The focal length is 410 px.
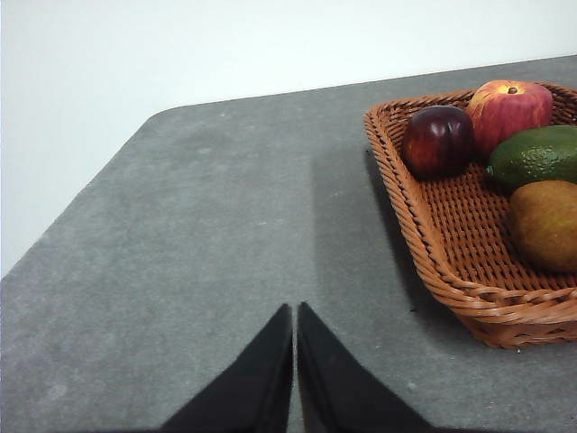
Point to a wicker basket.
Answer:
[452, 262]

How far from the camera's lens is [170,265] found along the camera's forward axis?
0.339 m

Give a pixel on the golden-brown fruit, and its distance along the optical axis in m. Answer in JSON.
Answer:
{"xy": [546, 224], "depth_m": 0.240}

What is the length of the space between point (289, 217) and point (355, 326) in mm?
141

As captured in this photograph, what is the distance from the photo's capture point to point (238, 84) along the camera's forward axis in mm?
693

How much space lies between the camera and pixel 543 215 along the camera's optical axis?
0.805ft

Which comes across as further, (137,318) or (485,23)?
(485,23)

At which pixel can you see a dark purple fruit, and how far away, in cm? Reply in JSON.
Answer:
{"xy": [439, 141], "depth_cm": 34.6}

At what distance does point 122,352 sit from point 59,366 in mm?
40

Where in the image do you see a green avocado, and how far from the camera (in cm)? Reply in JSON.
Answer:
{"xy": [537, 156], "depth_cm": 30.6}

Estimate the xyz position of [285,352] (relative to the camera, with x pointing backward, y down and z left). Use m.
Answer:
(-0.097, 0.032, 0.002)

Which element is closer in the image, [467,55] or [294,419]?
[294,419]

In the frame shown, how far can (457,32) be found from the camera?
66.1 cm

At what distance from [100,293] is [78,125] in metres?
0.520

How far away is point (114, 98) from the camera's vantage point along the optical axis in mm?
705

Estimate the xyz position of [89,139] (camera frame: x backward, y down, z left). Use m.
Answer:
(-0.744, -0.141, 0.372)

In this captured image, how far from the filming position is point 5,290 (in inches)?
13.37

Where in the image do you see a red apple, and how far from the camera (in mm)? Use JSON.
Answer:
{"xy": [510, 106], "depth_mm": 341}

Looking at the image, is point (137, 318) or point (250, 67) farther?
point (250, 67)

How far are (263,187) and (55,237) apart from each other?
208mm

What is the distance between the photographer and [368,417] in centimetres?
6.9

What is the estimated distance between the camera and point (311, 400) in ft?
0.310
